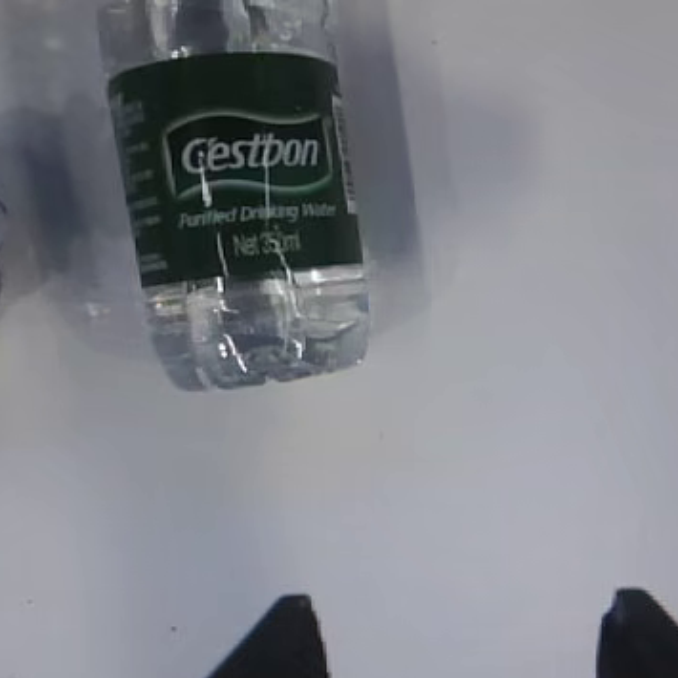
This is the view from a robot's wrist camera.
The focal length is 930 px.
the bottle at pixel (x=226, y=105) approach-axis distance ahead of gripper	15 cm
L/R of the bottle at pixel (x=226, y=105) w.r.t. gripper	Left
